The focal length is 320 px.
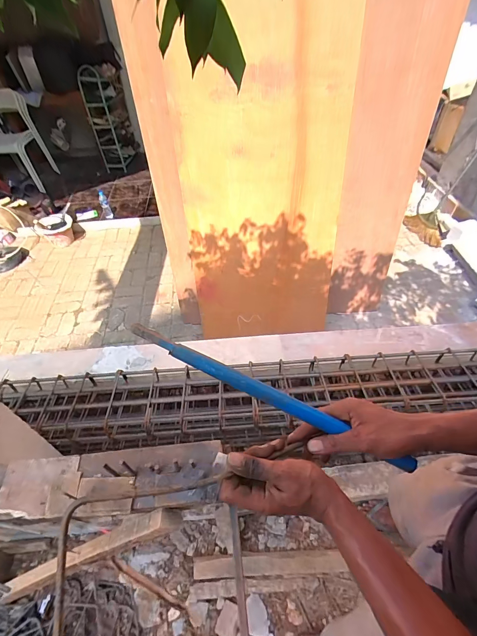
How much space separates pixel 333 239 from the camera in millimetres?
1721

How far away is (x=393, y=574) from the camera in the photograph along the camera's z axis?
1.062 feet

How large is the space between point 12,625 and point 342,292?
2133 millimetres

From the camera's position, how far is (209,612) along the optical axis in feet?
3.595

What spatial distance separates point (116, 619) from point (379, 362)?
134.9cm

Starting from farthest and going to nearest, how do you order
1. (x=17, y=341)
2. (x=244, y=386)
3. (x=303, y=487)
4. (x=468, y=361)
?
(x=17, y=341) → (x=468, y=361) → (x=244, y=386) → (x=303, y=487)

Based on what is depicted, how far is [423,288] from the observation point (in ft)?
7.690

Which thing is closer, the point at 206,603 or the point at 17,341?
the point at 206,603

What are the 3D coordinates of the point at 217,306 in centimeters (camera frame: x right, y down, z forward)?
(-12.4, -7.0, 185.6)

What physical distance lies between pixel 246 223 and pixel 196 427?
98.8 cm

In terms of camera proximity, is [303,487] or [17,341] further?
[17,341]

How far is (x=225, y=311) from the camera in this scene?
1.878 metres

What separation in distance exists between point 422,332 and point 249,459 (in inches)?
54.51

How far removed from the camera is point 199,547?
1.229 metres

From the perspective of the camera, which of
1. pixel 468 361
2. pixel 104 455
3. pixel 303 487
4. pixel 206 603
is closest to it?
pixel 303 487

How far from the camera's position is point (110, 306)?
2433 mm

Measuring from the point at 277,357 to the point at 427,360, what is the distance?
64.9 centimetres

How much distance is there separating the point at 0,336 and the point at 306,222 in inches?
91.92

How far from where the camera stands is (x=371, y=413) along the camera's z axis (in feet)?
1.322

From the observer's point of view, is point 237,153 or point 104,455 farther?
point 237,153

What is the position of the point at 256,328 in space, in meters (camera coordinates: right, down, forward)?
(0.112, 0.067, 1.979)

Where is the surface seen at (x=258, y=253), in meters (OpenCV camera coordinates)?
(0.104, -0.341, 1.651)

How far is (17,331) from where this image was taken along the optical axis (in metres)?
2.374
